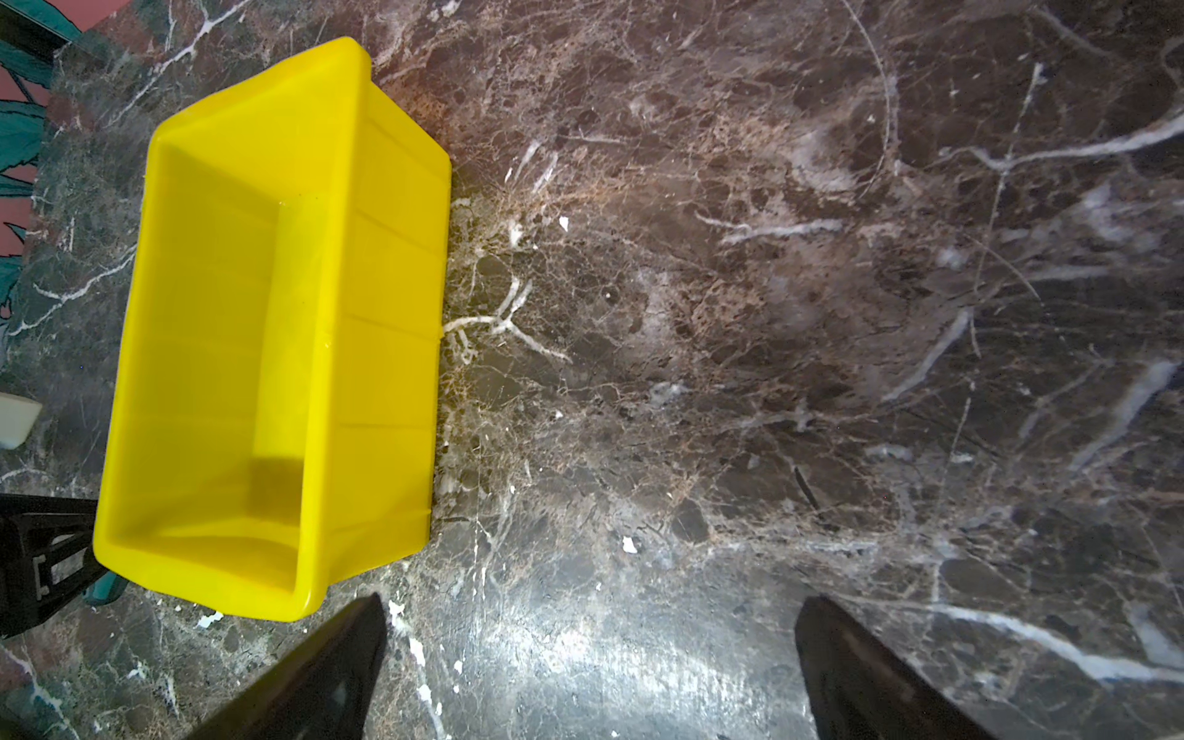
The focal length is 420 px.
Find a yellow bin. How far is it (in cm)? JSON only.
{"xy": [256, 321], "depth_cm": 28.0}
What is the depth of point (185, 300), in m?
0.245
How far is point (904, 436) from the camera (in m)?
0.156
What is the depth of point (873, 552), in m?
0.155
